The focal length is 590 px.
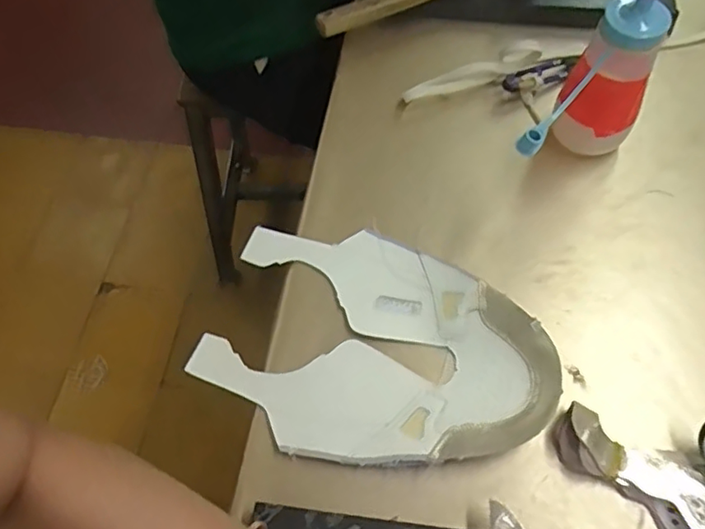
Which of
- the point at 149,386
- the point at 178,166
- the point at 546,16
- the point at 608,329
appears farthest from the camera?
the point at 178,166

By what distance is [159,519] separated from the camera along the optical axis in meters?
0.308

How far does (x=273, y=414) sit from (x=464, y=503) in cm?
14.2

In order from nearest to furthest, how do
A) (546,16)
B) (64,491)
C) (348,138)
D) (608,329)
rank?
1. (64,491)
2. (608,329)
3. (348,138)
4. (546,16)

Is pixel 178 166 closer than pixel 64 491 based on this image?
No

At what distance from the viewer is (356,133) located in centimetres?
53.0

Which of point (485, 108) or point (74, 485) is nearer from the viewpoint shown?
point (74, 485)

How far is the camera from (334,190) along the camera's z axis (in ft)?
1.664

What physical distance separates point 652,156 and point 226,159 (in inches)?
40.06

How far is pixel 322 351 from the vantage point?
0.438 meters

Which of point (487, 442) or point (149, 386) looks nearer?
point (487, 442)

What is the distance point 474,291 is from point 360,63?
0.840ft

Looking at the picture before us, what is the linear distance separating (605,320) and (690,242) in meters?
0.104

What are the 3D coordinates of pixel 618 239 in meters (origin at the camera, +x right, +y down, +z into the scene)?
(0.215, -0.020, 0.473)

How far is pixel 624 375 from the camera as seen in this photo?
0.421m

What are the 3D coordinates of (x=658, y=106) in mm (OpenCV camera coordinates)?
(282, -145, 540)

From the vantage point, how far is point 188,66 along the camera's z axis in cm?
82.7

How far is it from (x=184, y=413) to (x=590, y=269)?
0.898 metres

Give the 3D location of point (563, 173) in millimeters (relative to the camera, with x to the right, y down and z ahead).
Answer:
(184, -79, 510)

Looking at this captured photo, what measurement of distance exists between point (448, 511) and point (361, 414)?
0.085 meters

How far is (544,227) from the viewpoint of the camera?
48.7 cm

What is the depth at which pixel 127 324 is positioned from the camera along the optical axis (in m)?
1.279

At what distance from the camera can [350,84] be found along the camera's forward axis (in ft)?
1.802
